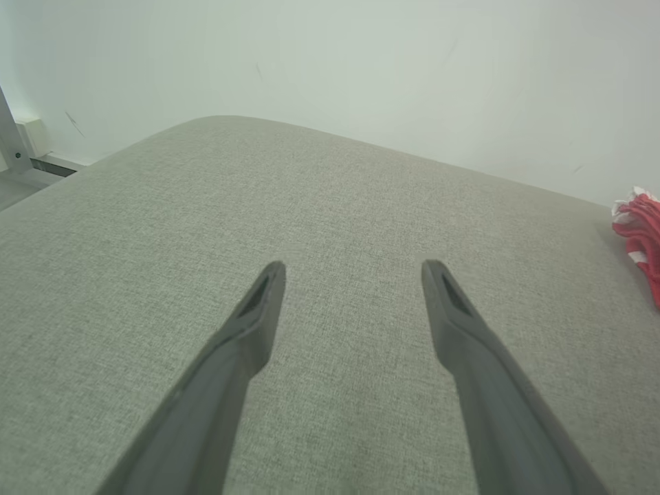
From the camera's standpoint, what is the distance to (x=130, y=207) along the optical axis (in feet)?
0.902

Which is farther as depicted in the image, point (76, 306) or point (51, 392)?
point (76, 306)

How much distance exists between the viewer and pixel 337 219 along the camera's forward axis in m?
0.278

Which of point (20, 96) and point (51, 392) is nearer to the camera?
point (51, 392)

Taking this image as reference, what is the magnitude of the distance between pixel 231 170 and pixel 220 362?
288 millimetres

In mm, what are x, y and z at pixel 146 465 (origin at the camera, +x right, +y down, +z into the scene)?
(-30, 36, 54)

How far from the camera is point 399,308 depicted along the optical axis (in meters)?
0.211

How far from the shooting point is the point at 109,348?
181 mm

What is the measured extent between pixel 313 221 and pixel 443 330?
20.1 cm

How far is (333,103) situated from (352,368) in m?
0.543

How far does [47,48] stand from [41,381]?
86.3 cm

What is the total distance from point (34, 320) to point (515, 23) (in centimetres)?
64.4

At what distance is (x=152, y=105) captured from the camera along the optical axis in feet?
2.356

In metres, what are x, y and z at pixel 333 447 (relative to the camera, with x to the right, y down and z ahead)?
(0.002, 0.095, 0.153)

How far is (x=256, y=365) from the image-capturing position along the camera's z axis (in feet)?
0.282

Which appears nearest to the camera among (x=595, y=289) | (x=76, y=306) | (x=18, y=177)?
(x=76, y=306)

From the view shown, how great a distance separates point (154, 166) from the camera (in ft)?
1.089

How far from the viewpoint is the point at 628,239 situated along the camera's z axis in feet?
0.965

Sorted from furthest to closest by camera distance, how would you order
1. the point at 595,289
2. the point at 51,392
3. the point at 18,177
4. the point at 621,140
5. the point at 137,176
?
the point at 18,177, the point at 621,140, the point at 137,176, the point at 595,289, the point at 51,392

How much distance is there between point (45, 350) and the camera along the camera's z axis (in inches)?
6.99

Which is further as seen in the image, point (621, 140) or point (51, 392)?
point (621, 140)

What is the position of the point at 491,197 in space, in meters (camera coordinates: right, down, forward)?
(0.174, -0.054, 0.347)

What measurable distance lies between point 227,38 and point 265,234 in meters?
0.517
